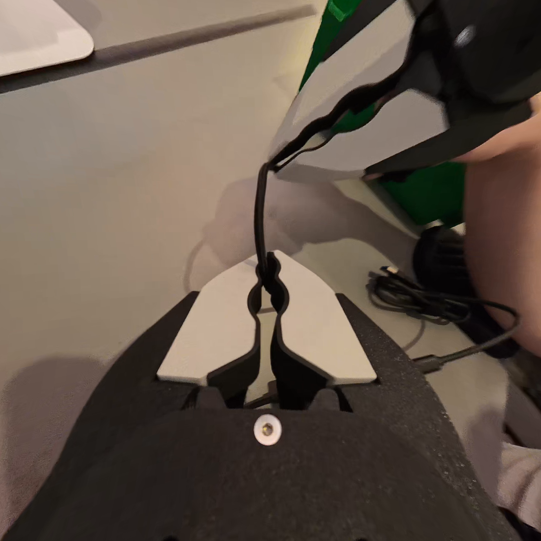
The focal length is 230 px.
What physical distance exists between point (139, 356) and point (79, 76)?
0.291 metres

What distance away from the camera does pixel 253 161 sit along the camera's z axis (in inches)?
10.13

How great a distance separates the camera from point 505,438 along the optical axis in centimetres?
48.9

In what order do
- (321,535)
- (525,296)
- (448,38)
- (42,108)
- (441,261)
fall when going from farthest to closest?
(441,261)
(525,296)
(42,108)
(448,38)
(321,535)

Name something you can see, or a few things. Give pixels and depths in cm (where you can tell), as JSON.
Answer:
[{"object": "thin black cable", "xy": [259, 210]}, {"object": "loose dark plug", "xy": [427, 361], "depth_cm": 17.6}]

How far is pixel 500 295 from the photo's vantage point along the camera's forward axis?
254mm

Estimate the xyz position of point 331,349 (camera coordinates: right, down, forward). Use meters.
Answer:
(0.019, 0.025, 0.072)

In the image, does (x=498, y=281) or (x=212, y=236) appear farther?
(x=498, y=281)

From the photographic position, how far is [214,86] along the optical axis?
27.4cm

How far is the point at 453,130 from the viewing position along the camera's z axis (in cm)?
11.4

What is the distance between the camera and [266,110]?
0.965ft

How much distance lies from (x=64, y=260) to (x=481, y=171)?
0.342 m

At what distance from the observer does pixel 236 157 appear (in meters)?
0.250

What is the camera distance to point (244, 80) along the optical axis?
0.978 feet

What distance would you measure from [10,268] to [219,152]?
19.6 centimetres

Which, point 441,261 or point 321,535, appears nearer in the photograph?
point 321,535

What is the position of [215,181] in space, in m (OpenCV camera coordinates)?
(-0.055, -0.091, 0.231)

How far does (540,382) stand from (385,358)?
7.274ft
